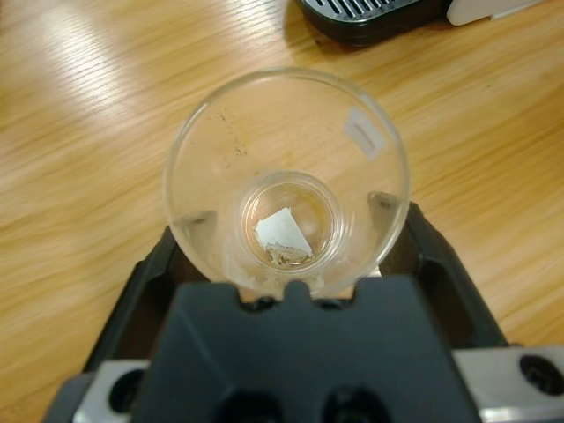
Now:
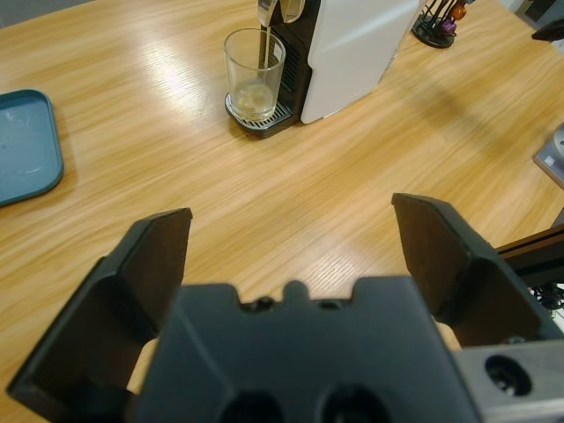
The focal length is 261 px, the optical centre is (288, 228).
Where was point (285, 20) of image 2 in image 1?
out of view
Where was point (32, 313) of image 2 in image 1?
out of view
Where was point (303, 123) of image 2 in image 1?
[449, 24]
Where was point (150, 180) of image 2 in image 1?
[110, 127]
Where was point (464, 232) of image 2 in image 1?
on the gripper
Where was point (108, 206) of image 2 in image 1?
[29, 177]
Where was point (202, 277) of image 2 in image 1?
hidden
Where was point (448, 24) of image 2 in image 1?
out of view
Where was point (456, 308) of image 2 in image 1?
on the gripper
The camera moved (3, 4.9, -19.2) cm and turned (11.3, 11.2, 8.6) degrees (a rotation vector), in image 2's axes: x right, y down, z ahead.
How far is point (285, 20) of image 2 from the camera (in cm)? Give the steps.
Match in image 1: out of view, so can't triangulate
Depth ≈ 28.2 cm
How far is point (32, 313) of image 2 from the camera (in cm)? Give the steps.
Match in image 1: out of view, so can't triangulate
Depth ≈ 26.1 cm
